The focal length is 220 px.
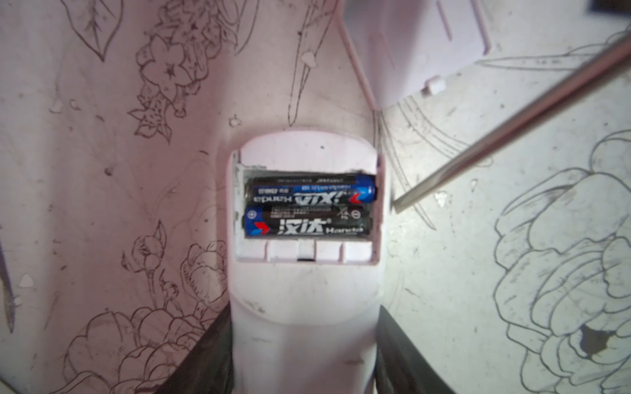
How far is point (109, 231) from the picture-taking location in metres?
0.093

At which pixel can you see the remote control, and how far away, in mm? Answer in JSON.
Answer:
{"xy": [304, 283], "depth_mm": 75}

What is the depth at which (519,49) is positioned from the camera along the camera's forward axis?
8.6cm

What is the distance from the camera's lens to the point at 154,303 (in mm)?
97

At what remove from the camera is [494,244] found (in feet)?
0.310

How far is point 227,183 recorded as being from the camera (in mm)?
76

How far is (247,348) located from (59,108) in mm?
114

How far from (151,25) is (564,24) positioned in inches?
6.21

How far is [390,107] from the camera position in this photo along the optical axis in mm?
88

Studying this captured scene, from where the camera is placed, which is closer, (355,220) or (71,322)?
(355,220)

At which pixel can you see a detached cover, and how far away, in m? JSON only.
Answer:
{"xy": [409, 44], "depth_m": 0.084}

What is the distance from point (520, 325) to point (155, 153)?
0.172 meters

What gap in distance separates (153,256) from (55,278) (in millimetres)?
44

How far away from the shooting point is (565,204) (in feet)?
0.304

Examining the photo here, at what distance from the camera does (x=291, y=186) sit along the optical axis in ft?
0.244

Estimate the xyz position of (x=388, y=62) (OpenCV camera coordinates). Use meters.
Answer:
(0.033, -0.047, 0.085)

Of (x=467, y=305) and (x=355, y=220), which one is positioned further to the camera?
(x=467, y=305)

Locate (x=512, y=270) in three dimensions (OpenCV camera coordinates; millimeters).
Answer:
(91, 32, 96)
